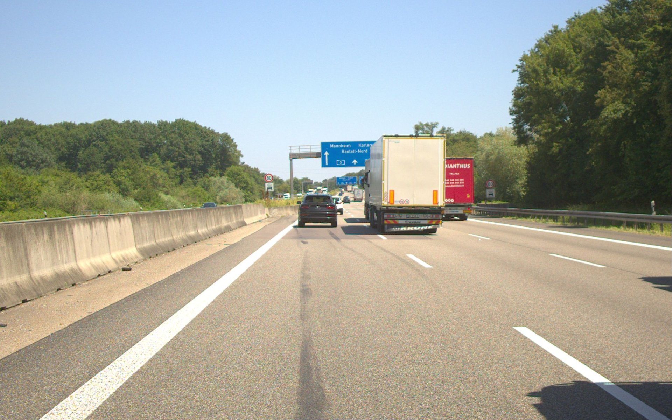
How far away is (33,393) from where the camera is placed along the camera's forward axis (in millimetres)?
9164

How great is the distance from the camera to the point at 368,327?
14.1 metres

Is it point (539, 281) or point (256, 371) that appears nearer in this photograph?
point (256, 371)

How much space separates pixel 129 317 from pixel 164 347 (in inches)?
118

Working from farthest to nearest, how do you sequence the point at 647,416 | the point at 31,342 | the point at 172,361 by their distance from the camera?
the point at 31,342 → the point at 172,361 → the point at 647,416

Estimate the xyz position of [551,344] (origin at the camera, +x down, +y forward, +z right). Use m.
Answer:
(1.42, 12.36, 2.24)

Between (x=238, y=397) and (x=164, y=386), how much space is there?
73 cm

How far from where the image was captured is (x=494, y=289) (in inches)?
772

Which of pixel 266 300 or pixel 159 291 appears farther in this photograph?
pixel 159 291

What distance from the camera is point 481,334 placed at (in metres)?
13.3

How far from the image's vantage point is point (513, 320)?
14751mm

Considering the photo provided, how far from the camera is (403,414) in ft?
27.9

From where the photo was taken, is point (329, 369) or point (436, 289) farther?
point (436, 289)

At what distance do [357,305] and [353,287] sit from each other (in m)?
3.15

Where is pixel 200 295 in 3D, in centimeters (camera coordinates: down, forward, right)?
(137, 1834, -204)

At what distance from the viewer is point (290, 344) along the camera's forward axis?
12388mm

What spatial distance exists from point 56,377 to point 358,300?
7.73 metres

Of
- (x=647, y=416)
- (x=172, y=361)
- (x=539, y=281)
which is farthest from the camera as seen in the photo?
(x=539, y=281)

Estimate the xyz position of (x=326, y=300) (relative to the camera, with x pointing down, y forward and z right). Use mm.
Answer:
(1389, 17729, -114)

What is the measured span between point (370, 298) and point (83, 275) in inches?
228

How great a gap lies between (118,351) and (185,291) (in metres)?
7.40

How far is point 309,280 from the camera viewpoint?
70.4ft

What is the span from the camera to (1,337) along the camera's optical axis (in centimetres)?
1316
